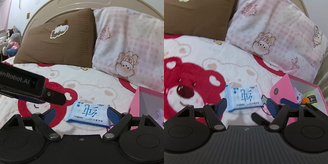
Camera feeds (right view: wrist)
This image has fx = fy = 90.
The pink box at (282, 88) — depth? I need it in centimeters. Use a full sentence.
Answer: Along the camera's viewing axis, the pink box at (282, 88) is 30.3 cm out.
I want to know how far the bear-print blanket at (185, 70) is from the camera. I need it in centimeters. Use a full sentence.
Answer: The bear-print blanket at (185, 70) is at a depth of 25.4 cm.
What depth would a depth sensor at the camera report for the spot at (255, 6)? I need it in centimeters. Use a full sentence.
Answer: The z-distance from the camera to the spot at (255, 6) is 32.0 cm.
